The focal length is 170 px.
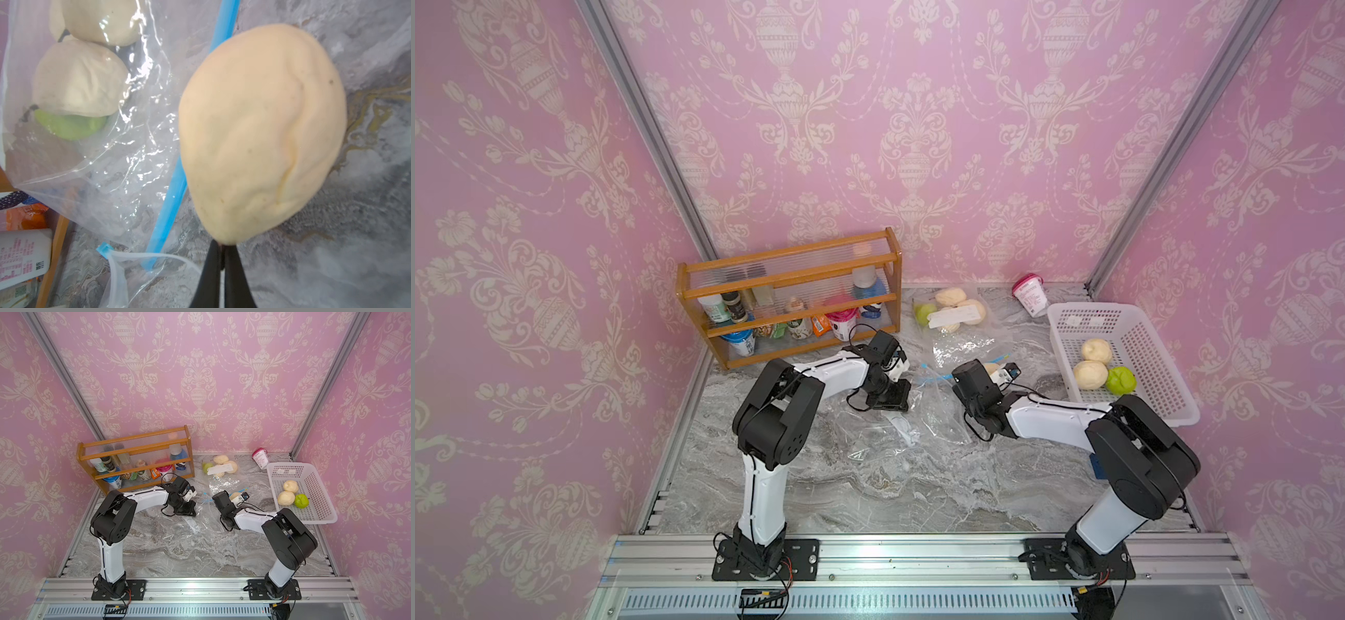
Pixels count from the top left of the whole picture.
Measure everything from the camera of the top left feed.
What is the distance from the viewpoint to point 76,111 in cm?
18.7

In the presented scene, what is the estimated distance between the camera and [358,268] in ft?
0.272

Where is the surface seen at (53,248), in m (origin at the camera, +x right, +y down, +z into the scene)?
(-0.246, 0.144, 0.308)

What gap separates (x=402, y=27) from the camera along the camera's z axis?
0.075 metres

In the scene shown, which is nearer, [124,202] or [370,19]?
[370,19]

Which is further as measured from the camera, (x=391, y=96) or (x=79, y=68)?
(x=79, y=68)

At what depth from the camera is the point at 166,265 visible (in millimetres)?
173

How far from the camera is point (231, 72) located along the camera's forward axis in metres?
0.067

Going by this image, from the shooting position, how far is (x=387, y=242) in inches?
3.00

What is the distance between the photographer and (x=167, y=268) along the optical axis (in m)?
0.171

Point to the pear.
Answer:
[262, 133]

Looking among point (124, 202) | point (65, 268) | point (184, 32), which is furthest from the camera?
point (65, 268)

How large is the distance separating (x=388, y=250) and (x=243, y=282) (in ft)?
0.243

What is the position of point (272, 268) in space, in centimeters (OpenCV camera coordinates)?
(4.4, 6.9, 11.0)

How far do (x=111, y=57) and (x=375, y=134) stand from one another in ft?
0.757

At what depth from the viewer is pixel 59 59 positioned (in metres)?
0.173

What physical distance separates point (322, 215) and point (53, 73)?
245 millimetres

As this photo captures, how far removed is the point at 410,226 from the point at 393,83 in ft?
0.211
